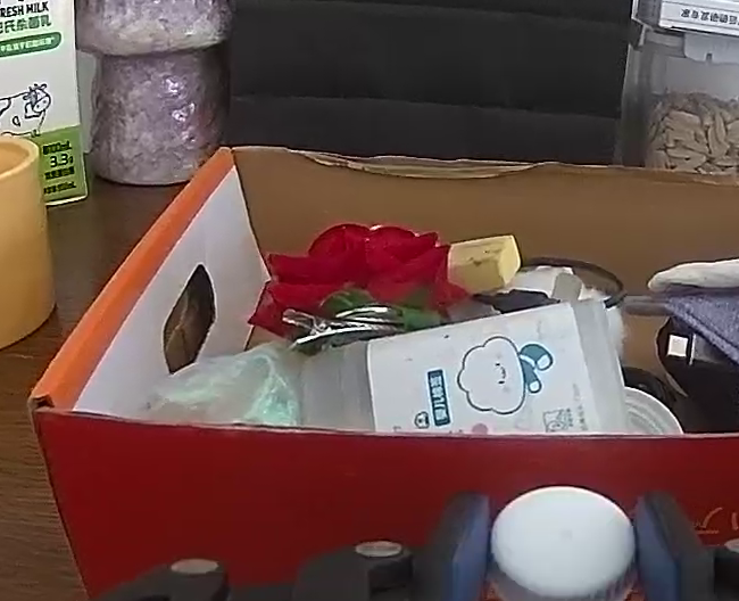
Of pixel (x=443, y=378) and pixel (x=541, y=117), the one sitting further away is pixel (x=541, y=117).
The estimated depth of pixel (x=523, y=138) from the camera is 53.6 centimeters.
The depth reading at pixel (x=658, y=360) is 30.8 centimeters.
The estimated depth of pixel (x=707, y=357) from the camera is 26.7 centimeters.
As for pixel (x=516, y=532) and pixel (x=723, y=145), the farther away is pixel (x=723, y=145).
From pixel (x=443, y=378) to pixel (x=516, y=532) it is 8.8 centimeters.
